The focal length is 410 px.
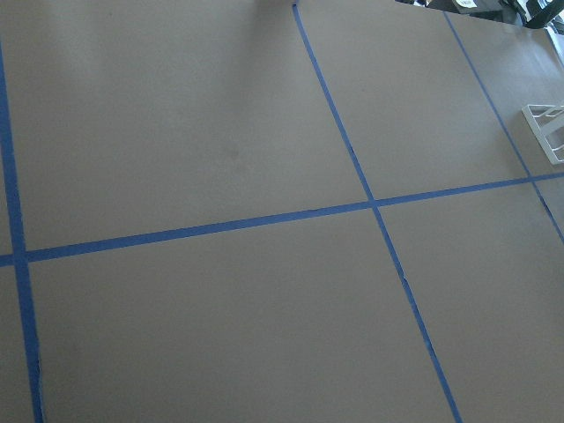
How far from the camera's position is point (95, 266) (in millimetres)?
365

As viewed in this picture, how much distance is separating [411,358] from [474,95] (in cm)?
54.1

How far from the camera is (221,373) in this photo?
376mm

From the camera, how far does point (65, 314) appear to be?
1.116 ft

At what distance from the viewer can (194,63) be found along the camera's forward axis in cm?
50.8

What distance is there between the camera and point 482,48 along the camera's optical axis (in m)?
0.87

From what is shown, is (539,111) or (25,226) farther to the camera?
(539,111)

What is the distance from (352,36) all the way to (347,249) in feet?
1.26

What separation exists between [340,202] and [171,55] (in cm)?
27.6

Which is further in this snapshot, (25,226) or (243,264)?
(243,264)

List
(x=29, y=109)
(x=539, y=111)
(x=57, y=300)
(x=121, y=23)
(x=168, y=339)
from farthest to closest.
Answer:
(x=539, y=111) → (x=121, y=23) → (x=29, y=109) → (x=168, y=339) → (x=57, y=300)

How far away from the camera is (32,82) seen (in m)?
0.41

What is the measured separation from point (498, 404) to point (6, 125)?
2.047ft

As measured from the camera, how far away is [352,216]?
0.52m

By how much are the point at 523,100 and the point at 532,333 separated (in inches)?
20.35

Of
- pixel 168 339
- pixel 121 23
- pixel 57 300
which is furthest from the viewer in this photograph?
pixel 121 23

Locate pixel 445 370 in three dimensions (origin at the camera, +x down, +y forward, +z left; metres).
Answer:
(0.187, 0.488, -0.194)

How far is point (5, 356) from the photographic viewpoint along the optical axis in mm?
311

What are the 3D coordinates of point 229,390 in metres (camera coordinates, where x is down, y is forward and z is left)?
(0.161, 0.372, 0.048)

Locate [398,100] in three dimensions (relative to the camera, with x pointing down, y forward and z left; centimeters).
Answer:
(-18.3, 66.3, -18.8)

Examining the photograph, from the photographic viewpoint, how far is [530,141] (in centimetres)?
80.3

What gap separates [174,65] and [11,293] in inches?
12.04
